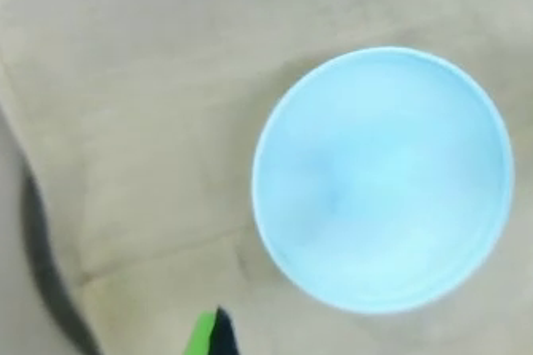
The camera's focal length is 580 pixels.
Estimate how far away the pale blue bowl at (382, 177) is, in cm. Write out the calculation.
True size ≈ 12.3 cm
Opposite edges: (382, 48), (382, 312)
Size in the image = 312 - 48 = 264 px
Depth = focal length · true size / size in the image = 580 · 12.3 / 264 = 27.0 cm
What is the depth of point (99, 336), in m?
0.262
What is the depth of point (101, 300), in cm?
26.2
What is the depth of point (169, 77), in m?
0.262
